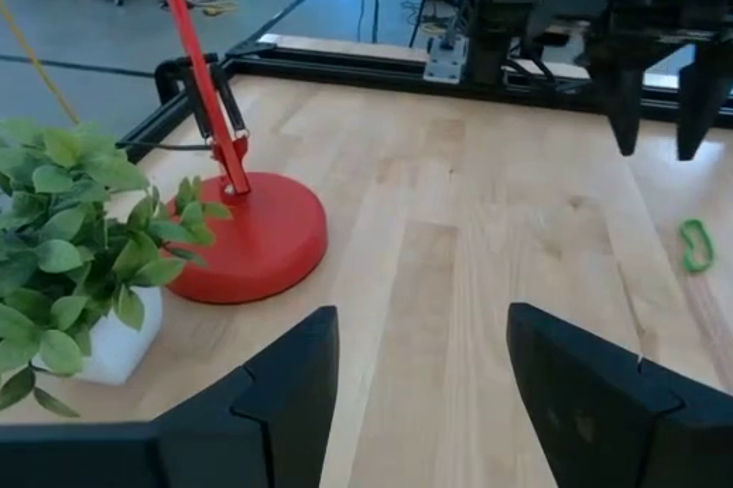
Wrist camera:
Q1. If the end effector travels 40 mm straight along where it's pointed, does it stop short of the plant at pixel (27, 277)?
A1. Yes

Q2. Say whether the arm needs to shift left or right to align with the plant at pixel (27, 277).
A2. Left

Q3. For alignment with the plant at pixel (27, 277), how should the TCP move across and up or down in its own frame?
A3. 171 mm to the left / 32 mm down

